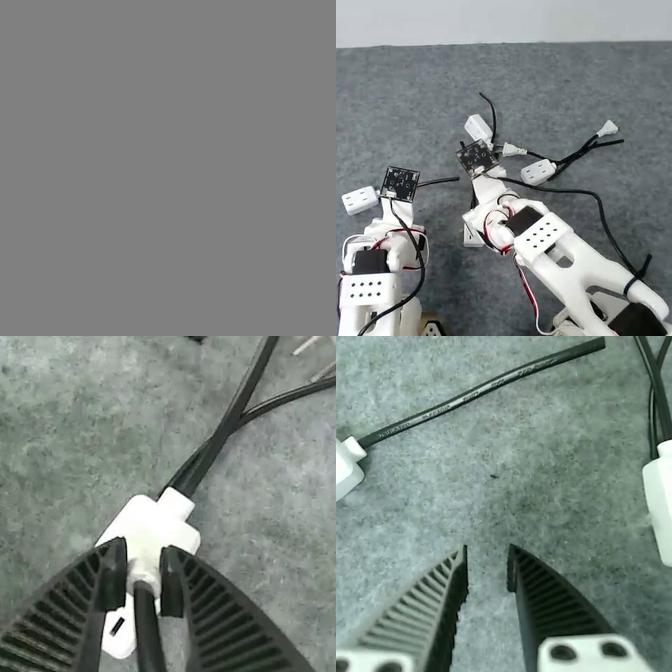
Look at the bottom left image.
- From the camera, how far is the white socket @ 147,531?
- about 15.1cm
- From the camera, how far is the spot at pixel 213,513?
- about 16.5cm
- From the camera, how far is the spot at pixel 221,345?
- about 16.6cm
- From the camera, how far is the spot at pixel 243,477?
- about 16.4cm
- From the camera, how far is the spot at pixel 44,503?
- about 17.0cm
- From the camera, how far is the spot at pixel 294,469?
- about 16.2cm
